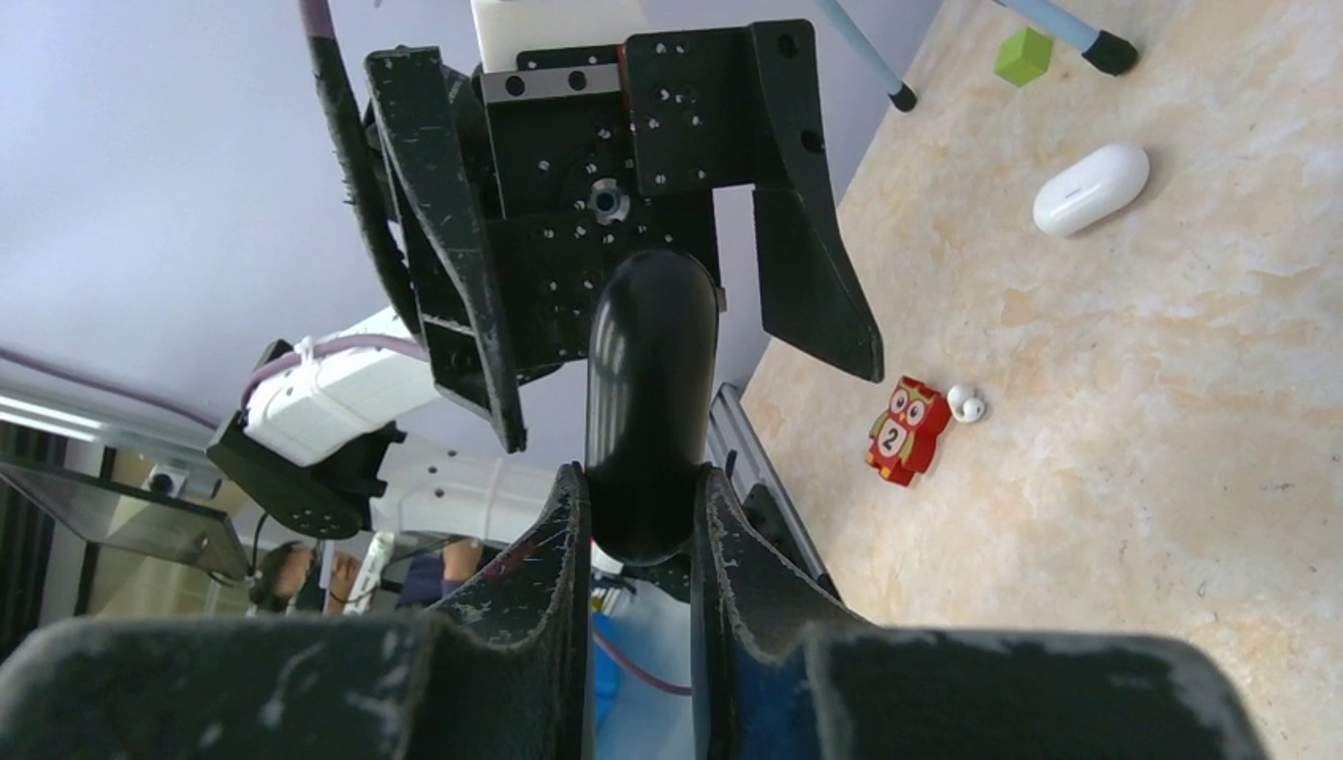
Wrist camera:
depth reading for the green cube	0.482m
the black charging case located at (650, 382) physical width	0.022m
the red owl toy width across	0.049m
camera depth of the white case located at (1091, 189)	0.384m
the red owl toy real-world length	0.071m
